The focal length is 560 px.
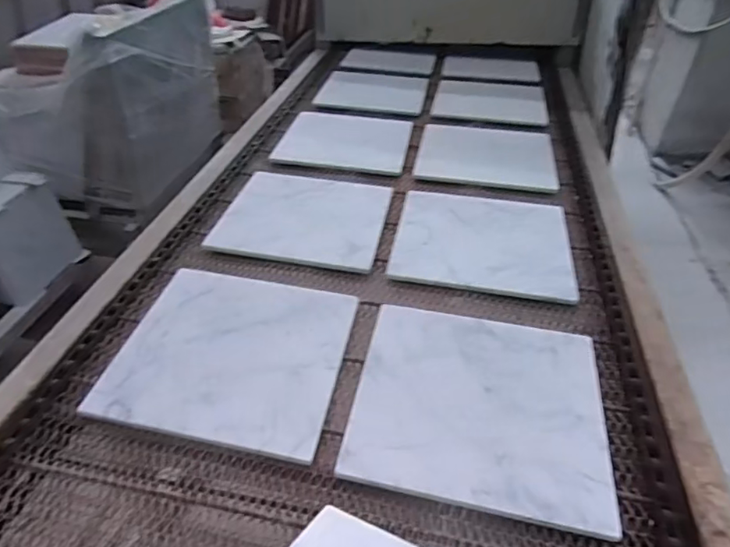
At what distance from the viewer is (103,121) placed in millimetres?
1759

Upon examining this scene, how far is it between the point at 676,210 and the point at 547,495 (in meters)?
2.358

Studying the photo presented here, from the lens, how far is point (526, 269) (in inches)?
37.40

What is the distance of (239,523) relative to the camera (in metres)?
0.590

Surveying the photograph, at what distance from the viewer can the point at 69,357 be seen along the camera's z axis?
0.746 meters

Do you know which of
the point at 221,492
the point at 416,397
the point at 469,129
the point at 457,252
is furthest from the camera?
the point at 469,129

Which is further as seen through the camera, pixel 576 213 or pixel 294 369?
pixel 576 213

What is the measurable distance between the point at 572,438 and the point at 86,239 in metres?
1.732

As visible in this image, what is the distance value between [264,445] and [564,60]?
5.412 feet

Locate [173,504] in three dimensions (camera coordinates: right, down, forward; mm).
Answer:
(-210, 254, 599)

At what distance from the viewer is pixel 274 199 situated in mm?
1104

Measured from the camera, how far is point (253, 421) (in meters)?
0.676

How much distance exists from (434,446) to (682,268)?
2007 millimetres

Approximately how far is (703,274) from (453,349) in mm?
1826

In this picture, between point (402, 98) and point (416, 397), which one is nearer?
point (416, 397)

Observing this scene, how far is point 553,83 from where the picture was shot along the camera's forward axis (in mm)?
1743

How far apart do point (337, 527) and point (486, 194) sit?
2.627 feet

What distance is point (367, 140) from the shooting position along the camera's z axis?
1.348 metres

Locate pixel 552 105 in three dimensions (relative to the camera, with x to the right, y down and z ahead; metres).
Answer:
(0.518, -0.467, 1.593)

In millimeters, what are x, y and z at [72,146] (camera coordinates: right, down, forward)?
(-1005, -435, 1846)

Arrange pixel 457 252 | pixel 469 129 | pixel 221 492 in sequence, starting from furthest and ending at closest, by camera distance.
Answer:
pixel 469 129 → pixel 457 252 → pixel 221 492

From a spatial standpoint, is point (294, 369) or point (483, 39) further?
point (483, 39)

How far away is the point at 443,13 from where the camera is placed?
1.831 meters
